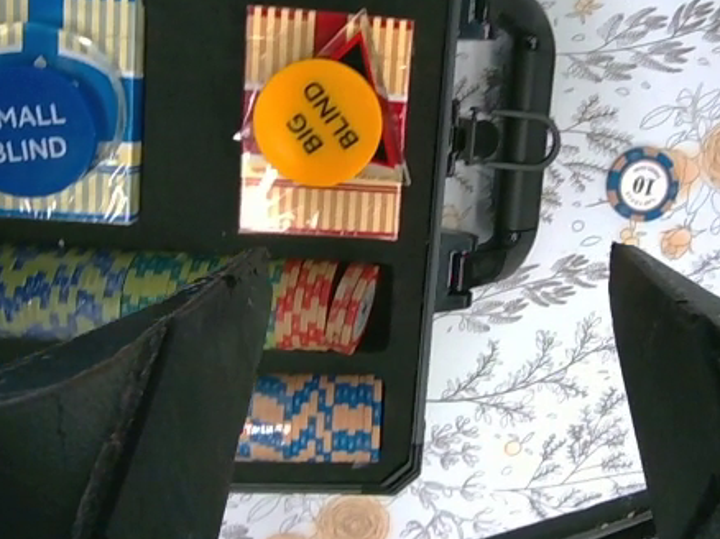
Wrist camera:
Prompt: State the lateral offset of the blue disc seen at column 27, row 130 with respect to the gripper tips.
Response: Roughly 15.1 cm left.

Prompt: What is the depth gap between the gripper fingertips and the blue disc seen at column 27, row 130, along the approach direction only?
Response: Something like 8.4 cm.

